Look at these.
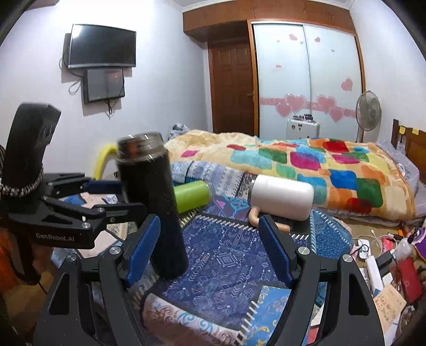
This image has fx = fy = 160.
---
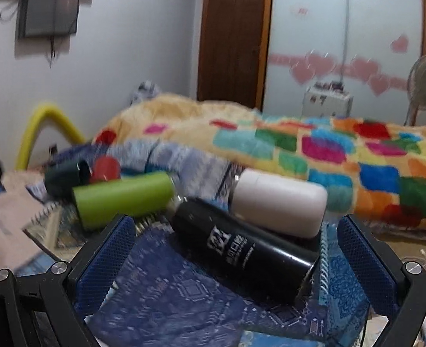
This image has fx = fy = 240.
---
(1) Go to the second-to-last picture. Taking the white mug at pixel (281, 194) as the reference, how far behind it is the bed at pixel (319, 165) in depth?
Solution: Close to 14.1 inches.
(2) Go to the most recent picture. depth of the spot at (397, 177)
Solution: Looks like 23.7 inches.
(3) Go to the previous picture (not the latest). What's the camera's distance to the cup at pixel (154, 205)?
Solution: I'd say 6.7 inches.
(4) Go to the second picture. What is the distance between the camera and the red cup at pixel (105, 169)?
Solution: Its depth is about 16.1 inches.
